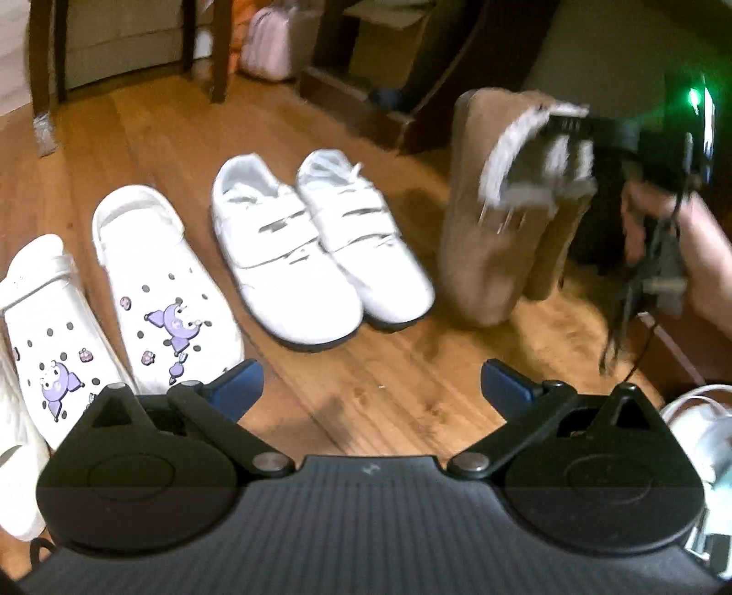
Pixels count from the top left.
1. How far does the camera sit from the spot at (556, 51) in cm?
Around 65.6 centimeters
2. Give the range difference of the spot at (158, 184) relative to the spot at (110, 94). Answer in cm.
Around -16.4 centimeters
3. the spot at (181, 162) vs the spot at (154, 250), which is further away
The spot at (181, 162)
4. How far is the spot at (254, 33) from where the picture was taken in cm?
Around 69.3 centimeters
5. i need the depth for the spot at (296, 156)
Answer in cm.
Around 56.7 centimeters
